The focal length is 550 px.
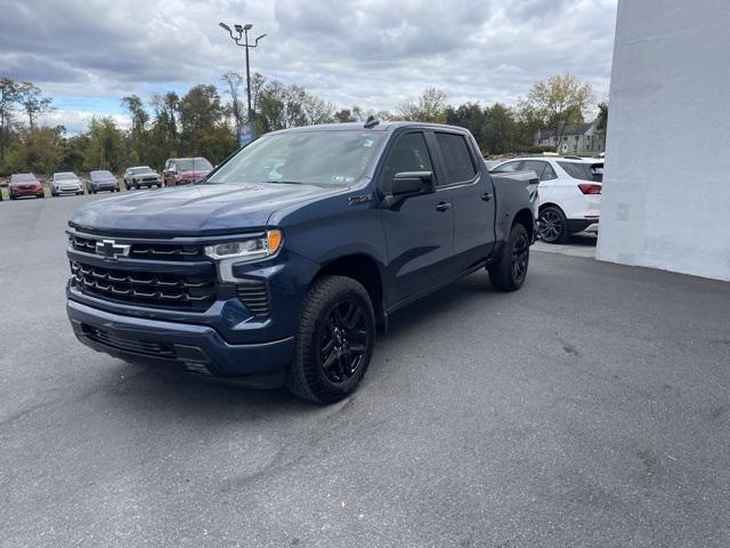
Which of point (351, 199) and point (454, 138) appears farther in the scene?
point (454, 138)

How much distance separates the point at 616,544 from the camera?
93.3 inches

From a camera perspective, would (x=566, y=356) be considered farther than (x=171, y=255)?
Yes

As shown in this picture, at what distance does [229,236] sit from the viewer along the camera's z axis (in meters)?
3.05

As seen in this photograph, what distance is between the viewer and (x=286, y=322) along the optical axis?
3180 millimetres

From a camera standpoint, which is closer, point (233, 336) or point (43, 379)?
point (233, 336)

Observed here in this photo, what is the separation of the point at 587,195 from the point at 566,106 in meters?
55.0

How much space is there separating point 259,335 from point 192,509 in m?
0.93

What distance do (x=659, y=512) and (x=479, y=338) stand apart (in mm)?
2501

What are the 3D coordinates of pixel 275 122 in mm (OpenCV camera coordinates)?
(-9502, -16039, 58750)

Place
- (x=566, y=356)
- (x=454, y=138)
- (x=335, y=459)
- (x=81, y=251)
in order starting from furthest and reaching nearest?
1. (x=454, y=138)
2. (x=566, y=356)
3. (x=81, y=251)
4. (x=335, y=459)

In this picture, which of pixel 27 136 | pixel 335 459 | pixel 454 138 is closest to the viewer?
pixel 335 459

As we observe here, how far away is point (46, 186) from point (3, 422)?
49339 mm

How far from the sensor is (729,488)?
2.75 m

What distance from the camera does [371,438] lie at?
324cm

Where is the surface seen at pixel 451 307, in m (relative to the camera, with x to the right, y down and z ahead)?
(0.94, 0.37, 6.03)

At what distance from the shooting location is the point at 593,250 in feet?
32.0

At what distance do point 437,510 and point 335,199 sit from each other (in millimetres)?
1965

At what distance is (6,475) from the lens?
2938 millimetres

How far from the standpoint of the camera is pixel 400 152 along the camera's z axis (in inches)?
176

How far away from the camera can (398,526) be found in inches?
98.0

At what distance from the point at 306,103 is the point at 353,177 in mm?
59143

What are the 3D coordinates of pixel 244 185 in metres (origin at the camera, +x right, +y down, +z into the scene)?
(-0.92, -0.67, 4.22)
